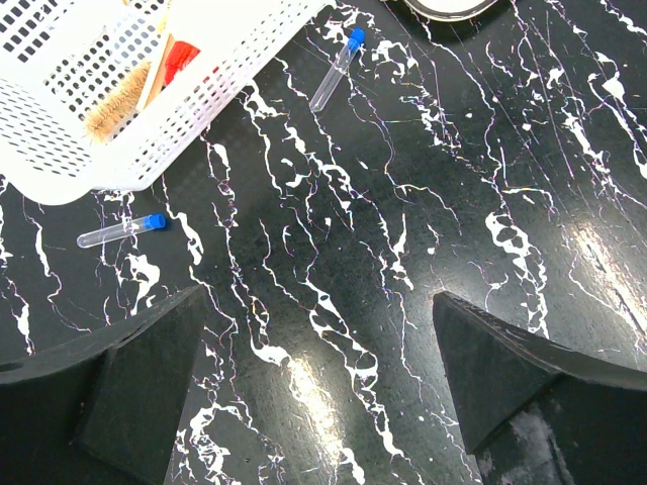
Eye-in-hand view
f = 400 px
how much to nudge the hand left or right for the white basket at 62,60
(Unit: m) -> 0.27 metres left.
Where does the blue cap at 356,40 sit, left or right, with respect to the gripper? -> Right.
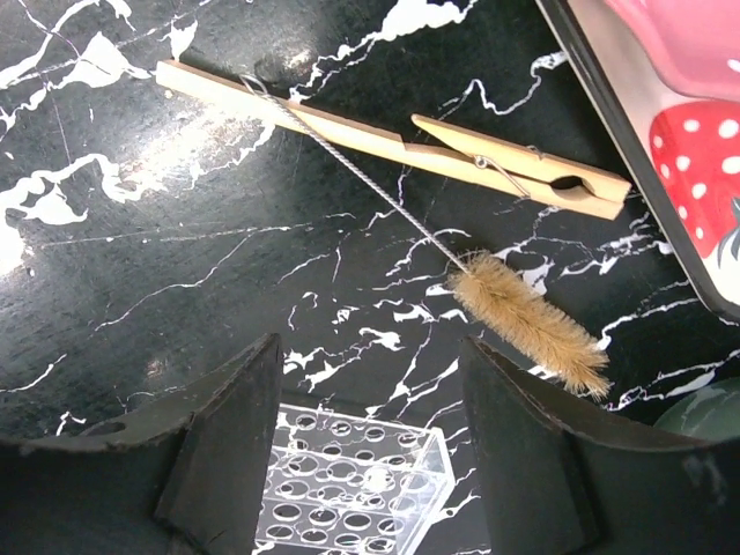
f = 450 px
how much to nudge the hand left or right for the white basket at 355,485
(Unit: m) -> 0.01 metres left.
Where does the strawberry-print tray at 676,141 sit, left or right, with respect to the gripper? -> Right.
